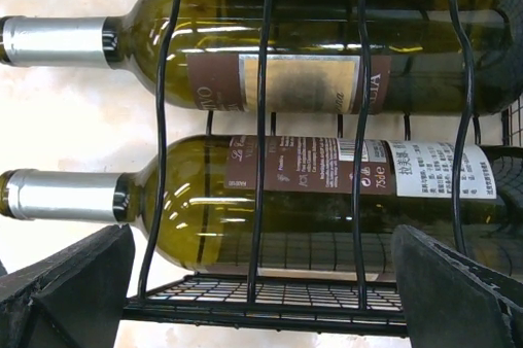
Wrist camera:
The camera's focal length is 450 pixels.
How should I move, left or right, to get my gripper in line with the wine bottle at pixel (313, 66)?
right

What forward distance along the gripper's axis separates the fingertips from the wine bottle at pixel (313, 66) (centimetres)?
10.4

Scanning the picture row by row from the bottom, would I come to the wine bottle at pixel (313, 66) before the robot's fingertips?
no

